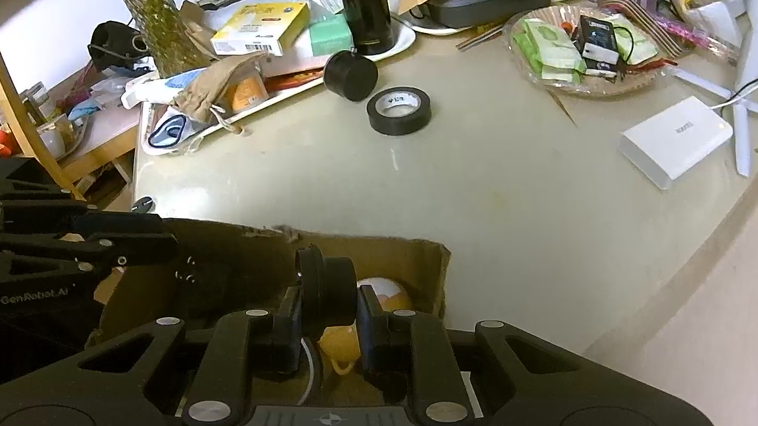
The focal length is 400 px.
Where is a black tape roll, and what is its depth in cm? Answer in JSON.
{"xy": [414, 98], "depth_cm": 45.1}
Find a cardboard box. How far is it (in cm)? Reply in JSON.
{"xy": [261, 26], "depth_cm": 50.8}
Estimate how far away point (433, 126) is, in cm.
43.1
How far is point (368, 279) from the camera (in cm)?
26.9
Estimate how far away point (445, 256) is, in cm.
23.0
